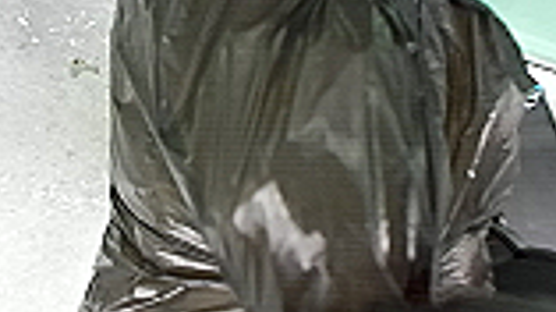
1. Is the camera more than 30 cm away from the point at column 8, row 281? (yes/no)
yes
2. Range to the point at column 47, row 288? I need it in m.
0.607 m
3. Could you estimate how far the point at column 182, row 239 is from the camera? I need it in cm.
13.9 cm
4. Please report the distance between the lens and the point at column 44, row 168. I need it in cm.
61.3 cm
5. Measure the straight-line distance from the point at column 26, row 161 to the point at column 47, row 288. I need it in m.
0.248 m
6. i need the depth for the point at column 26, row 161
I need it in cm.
60.6 cm
